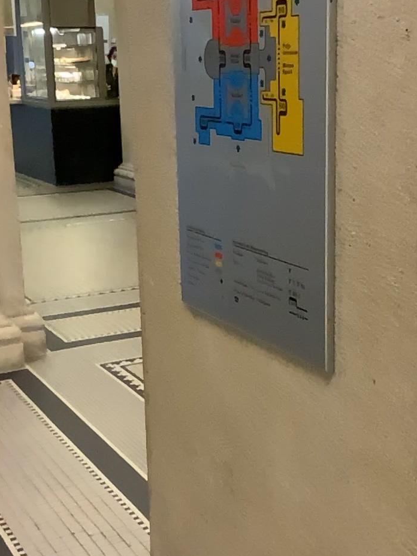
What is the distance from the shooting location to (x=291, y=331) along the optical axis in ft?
4.19

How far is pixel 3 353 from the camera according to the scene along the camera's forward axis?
195 inches

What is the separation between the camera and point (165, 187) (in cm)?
159

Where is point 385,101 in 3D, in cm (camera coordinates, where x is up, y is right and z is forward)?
(19, 20, 105)

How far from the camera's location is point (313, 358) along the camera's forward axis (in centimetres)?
123

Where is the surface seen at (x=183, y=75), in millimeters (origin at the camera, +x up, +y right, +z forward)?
(314, -38, 1482)

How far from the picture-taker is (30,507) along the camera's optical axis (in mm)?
3440

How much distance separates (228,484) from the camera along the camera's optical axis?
5.02 ft

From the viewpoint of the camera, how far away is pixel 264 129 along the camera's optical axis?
1.26m

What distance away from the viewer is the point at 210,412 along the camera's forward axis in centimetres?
155

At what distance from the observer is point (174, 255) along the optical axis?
1.59m
